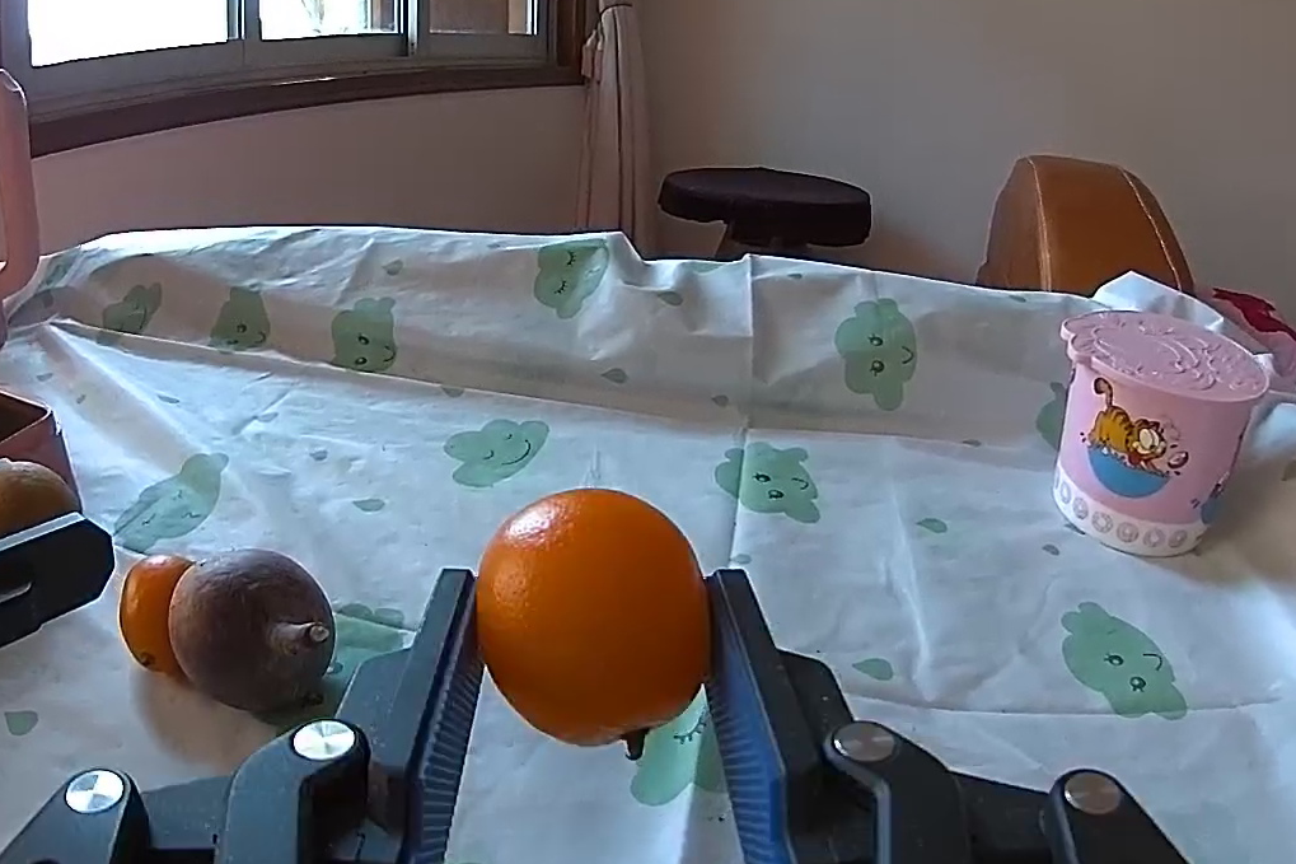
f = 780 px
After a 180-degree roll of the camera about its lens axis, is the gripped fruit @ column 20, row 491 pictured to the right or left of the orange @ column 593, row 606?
right
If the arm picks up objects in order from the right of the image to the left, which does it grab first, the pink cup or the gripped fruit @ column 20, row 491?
the pink cup
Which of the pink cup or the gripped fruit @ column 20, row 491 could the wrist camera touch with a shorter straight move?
the gripped fruit
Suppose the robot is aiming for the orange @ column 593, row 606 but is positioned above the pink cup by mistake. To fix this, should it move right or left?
left
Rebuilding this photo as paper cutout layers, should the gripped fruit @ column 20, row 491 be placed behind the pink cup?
no
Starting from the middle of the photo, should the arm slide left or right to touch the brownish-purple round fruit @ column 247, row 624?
left
